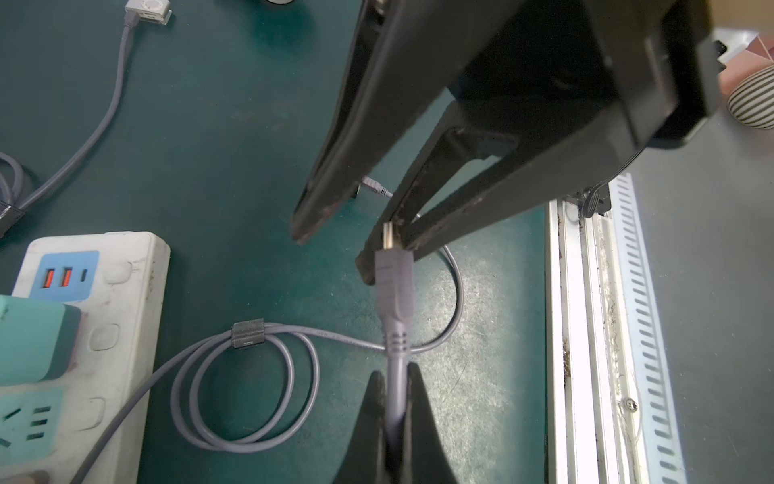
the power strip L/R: Left.
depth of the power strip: 19.3 cm.
